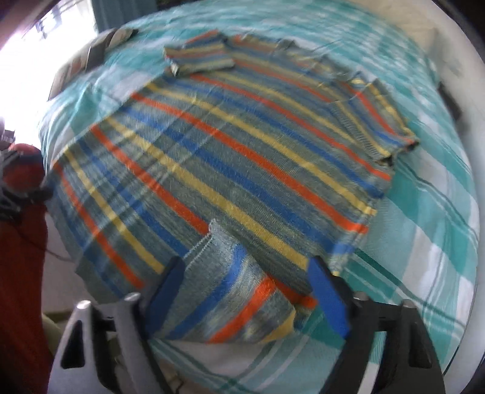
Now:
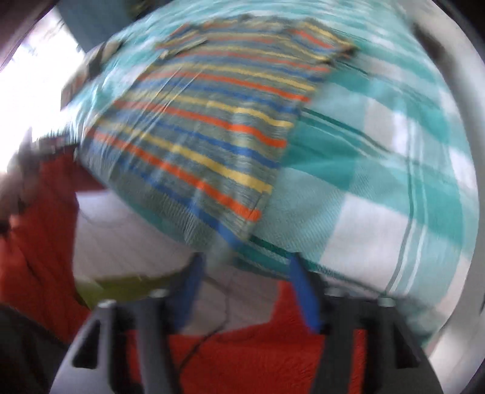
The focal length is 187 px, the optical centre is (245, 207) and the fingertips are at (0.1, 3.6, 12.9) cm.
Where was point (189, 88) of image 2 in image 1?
[200, 156]
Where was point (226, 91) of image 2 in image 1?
[258, 187]
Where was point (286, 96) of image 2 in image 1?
[342, 225]
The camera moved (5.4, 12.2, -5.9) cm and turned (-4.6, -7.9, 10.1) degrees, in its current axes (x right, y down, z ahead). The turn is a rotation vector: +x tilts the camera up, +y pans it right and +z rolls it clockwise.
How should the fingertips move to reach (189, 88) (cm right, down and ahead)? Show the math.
Same point in image 1: (200, 156)
Lens distortion: too large to triangulate
Depth by eye: about 22.6 cm
Right of the camera: about -8.2 cm
Down from the camera: about -17.7 cm
Offset = (right, down, depth) - fingertips = (-8.2, -17.7, 22.6) - (0.1, 3.6, 12.9) = (-8.3, -21.3, 9.7) cm
Is that point where the fingertips would close? no
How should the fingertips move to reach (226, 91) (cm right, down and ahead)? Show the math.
Same point in image 1: (258, 187)
Lens distortion: too large to triangulate
Depth by eye: about 21.1 cm
Right of the camera: about -2.5 cm
Down from the camera: about -15.4 cm
Offset = (right, down, depth) - fingertips = (-2.5, -15.4, 21.1) - (0.1, 3.6, 12.9) = (-2.6, -19.0, 8.2) cm
Is that point where the fingertips would close? no
